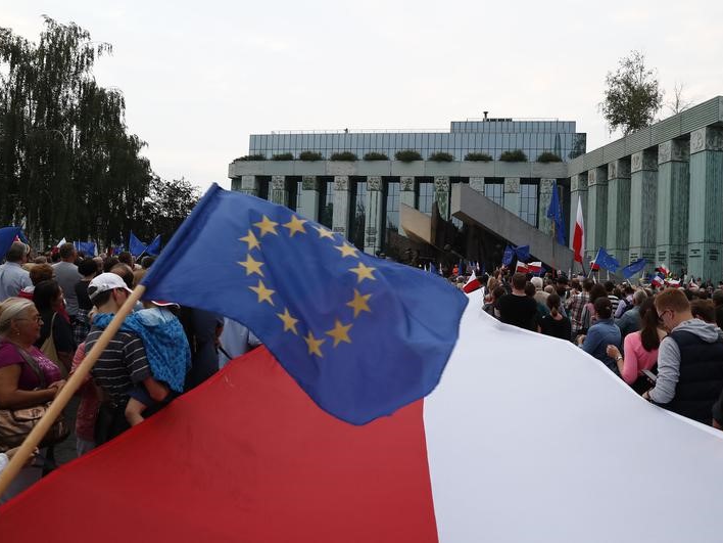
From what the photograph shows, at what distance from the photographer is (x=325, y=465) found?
2.94 metres

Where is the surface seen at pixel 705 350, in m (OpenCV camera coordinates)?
(2.12, 0.48, 4.28)

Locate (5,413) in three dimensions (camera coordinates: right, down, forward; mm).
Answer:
(-1956, 780, 3868)

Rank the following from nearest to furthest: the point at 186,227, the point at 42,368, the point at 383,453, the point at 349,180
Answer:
the point at 186,227, the point at 383,453, the point at 42,368, the point at 349,180

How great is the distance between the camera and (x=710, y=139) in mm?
28362

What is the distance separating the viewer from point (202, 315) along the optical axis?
4823 millimetres

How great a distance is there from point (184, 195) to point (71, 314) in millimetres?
43532

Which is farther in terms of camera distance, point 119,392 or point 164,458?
point 119,392

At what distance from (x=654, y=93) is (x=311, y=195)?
26.5m

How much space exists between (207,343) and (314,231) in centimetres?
243

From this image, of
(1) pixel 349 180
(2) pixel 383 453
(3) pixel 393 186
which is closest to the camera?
(2) pixel 383 453

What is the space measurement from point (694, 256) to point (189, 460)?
30054 millimetres

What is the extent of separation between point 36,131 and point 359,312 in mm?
29078

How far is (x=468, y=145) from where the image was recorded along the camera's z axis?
214 ft

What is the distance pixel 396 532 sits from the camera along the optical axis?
266cm

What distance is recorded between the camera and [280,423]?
3173 millimetres

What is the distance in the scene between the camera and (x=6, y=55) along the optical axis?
2827 centimetres

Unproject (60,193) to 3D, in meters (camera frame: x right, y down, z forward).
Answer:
(-12.19, -3.15, 28.49)

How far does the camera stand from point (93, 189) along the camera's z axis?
97.7ft

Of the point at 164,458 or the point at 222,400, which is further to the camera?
the point at 222,400

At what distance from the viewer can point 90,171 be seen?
29700mm

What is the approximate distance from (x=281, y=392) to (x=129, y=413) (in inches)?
31.3

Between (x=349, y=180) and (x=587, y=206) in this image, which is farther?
(x=349, y=180)
